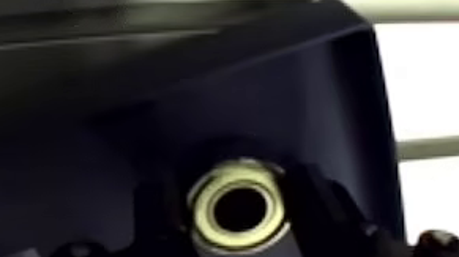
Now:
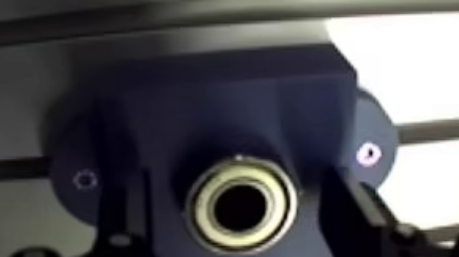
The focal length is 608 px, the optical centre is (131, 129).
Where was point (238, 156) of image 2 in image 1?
moved
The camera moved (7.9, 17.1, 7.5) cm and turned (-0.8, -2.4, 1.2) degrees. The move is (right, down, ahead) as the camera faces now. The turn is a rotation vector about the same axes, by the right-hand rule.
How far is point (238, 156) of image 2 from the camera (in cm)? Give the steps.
Match in image 1: it moved, so can't triangulate
Depth ≈ 17.4 cm
